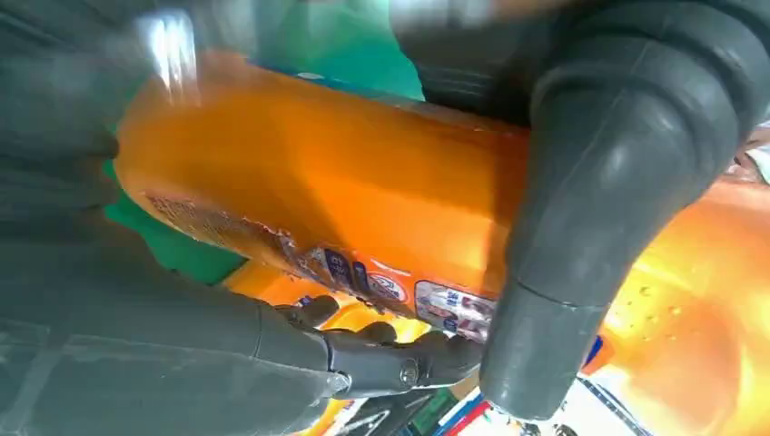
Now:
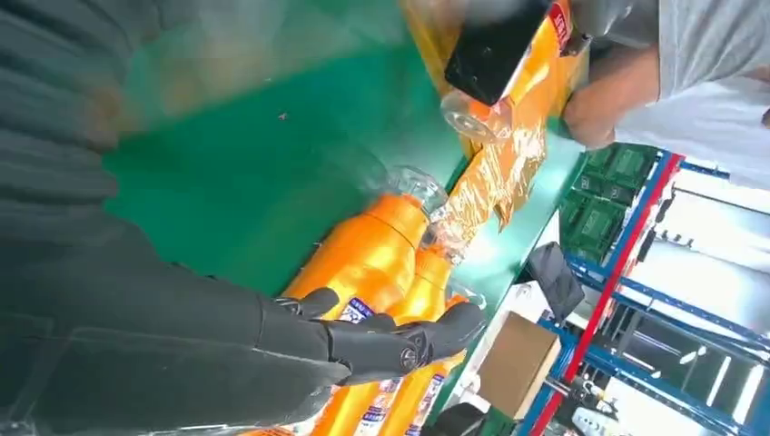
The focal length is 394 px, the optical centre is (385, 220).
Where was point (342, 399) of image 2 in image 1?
hidden
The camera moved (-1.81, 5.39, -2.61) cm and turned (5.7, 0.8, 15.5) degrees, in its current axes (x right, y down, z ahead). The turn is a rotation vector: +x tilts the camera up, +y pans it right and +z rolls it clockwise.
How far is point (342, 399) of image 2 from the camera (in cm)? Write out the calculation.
Same point in image 1: hidden, so can't triangulate
Depth ≈ 34.3 cm
